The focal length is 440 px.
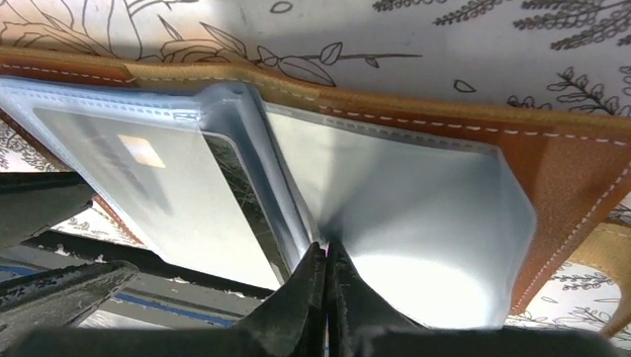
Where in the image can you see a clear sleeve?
[413, 212]

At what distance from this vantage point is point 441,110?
0.08m

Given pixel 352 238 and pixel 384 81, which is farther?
pixel 352 238

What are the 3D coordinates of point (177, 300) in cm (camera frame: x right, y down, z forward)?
(-8.7, 7.8, 27.6)

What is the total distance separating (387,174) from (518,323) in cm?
10.5

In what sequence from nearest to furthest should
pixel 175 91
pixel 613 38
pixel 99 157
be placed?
pixel 613 38
pixel 175 91
pixel 99 157

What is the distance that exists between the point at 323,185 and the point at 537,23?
0.06 m

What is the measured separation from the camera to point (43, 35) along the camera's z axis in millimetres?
101

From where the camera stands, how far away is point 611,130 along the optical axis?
0.08m

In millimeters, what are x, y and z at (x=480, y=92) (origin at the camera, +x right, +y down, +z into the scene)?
(31, -16, 81)

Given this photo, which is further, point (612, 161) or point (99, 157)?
point (99, 157)

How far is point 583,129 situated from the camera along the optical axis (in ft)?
0.26

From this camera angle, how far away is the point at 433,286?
137 millimetres

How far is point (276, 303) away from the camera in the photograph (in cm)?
9.2

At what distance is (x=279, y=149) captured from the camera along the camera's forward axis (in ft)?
0.35

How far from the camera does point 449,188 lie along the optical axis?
0.328ft

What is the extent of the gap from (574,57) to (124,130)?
0.09 metres

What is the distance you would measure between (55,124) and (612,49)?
0.12 metres
